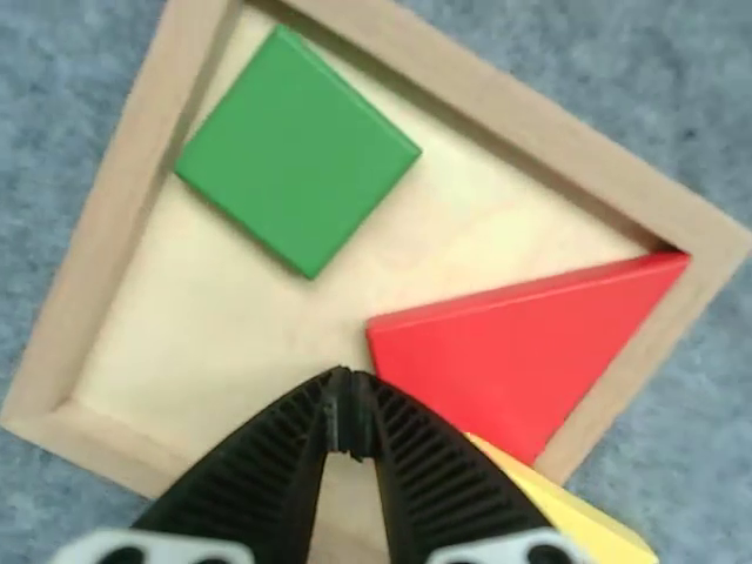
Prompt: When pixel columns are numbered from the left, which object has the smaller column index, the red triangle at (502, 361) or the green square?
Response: the green square

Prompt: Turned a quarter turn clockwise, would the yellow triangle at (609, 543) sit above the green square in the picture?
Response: no

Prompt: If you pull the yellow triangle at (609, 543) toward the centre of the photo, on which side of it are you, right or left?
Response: left

